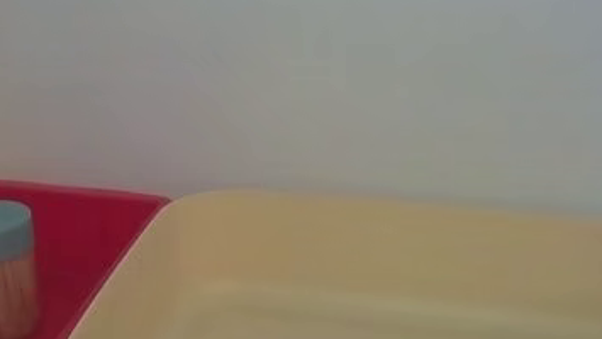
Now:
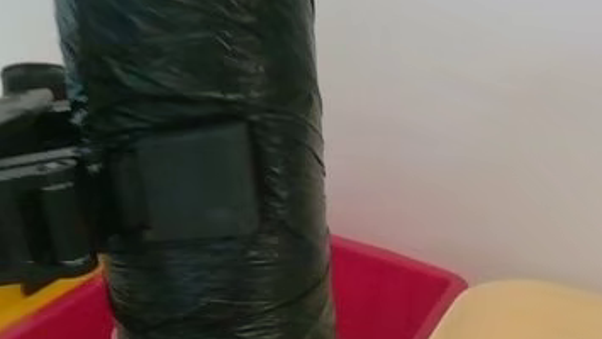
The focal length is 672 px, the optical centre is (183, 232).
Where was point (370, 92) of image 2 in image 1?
[71, 59]
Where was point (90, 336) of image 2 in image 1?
out of view
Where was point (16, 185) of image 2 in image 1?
moved
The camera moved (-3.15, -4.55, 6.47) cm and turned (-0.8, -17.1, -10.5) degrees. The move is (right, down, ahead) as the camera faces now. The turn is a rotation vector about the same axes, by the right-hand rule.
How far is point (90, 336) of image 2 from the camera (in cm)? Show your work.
Match in image 1: out of view, so can't triangulate
Depth ≈ 37.7 cm
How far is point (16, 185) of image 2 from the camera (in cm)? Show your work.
Match in image 1: it moved, so can't triangulate
Depth ≈ 10.6 cm
